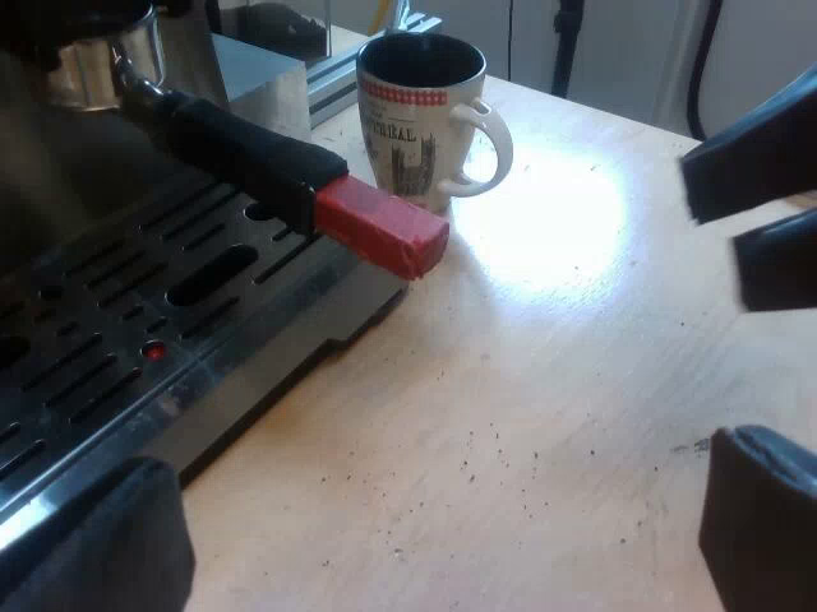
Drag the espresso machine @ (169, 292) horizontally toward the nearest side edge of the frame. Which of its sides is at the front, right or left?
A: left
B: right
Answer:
A: left
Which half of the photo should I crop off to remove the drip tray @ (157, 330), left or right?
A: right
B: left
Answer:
B: left
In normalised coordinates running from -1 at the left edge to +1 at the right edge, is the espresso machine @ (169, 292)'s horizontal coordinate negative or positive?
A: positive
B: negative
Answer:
B: negative
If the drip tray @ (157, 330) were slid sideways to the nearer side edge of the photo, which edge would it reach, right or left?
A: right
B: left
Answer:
B: left
